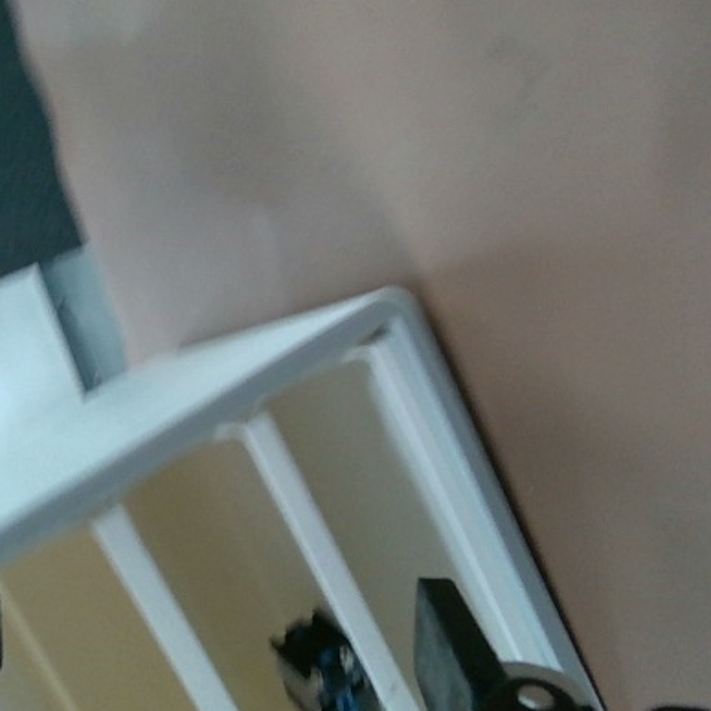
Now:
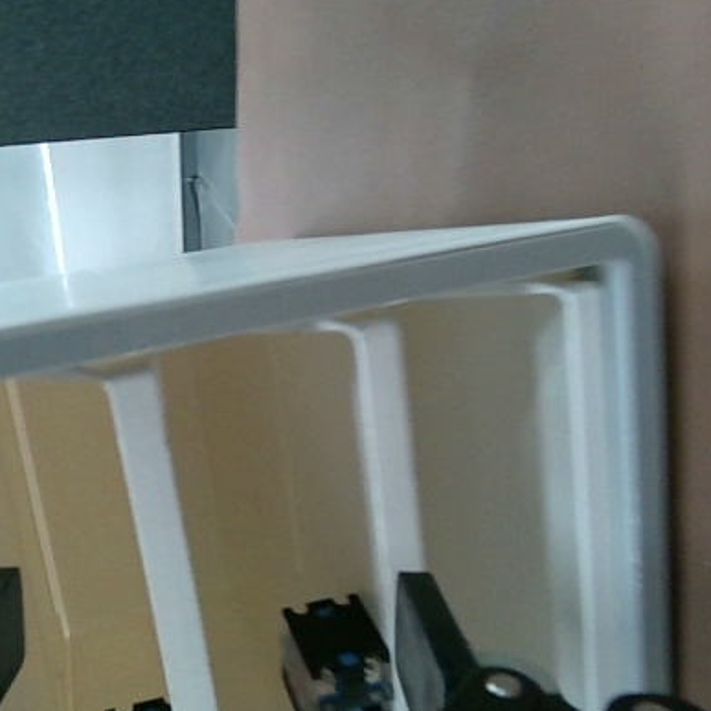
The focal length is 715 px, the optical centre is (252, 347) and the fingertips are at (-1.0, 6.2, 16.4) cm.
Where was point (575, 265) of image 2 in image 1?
[369, 330]
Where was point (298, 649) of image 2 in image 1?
[289, 663]
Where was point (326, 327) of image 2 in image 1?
[223, 431]
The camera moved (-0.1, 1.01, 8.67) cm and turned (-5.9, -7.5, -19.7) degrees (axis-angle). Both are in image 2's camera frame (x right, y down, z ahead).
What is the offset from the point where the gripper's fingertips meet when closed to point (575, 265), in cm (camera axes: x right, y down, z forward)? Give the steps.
Same point in image 1: (369, 330)
Lens distortion: small
Corrected for the turn = (369, 330) rotated by (5.9, 7.5, 19.7) degrees = (478, 314)
Parallax in x = 478 - 575 = -97 px
Pixels from centre = 478 - 252 = 226 px
Depth = (focal length · move right - pixels from centre · move ahead) / parallax = (715 · (-0.1) - 226 · 8.67) / (-97) = (-71.5 - 1959.42) / (-97) = -2030.92 / (-97) = 20.9 cm
Right of the camera = (x - centre x) · depth / focal length = (575 - 252) · 20.9 / 715 = 9.4 cm
Down from the camera = (y - centre y) · depth / focal length = (265 - 347) · 20.9 / 715 = -2.4 cm
From the fingertips = (right, down, depth) - fingertips = (9.4, -2.4, 20.9) - (-1.0, 6.2, 16.4) = (10.4, -8.6, 4.5) cm
Between the fingers? no
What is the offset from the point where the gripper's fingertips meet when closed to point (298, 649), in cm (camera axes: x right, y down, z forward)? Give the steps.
Same point in image 1: (289, 663)
Lens distortion: small
Corrected for the turn = (289, 663) rotated by (5.9, 7.5, 19.7) degrees = (285, 591)
Parallax in y = 591 - 649 = -58 px
Pixels from centre = 591 - 347 = 244 px
Depth = (focal length · move down - pixels from centre · move ahead) / parallax = (715 · 1.01 - 244 · 8.67) / (-58) = (722.15 - 2115.48) / (-58) = -1393.33 / (-58) = 24.0 cm
Right of the camera = (x - centre x) · depth / focal length = (298 - 252) · 24.0 / 715 = 1.5 cm
Down from the camera = (y - centre y) · depth / focal length = (649 - 347) · 24.0 / 715 = 10.1 cm
From the fingertips = (right, down, depth) - fingertips = (1.5, 10.1, 24.0) - (-1.0, 6.2, 16.4) = (2.5, 3.9, 7.6) cm
Between the fingers? no
